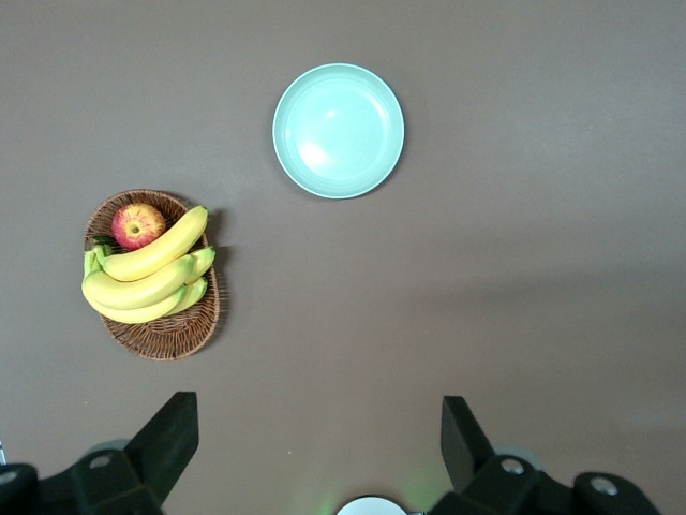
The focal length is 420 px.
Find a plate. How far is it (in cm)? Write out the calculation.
Position in the image: (340, 131)
Edges: (338, 63), (338, 199)
Size in pixels = 199 − 63 = 136 px
True size ≈ 20.0 cm
Distance = focal length × true size / size in pixels = 420 × 20.0 / 136 = 61.8 cm
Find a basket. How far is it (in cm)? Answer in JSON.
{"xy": [162, 334], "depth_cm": 70.2}
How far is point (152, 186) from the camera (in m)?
0.67
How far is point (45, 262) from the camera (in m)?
0.70
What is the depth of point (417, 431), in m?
0.72
